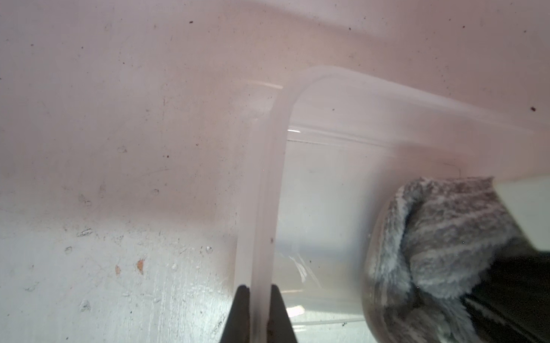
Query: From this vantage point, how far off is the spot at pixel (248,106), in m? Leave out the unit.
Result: 0.152
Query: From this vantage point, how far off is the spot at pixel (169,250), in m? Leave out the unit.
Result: 0.144
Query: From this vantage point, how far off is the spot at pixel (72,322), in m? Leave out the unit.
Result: 0.132
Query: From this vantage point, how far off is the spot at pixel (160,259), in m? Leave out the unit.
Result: 0.143
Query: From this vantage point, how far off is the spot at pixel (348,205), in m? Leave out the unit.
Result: 0.168
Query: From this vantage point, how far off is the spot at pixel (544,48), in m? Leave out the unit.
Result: 0.216
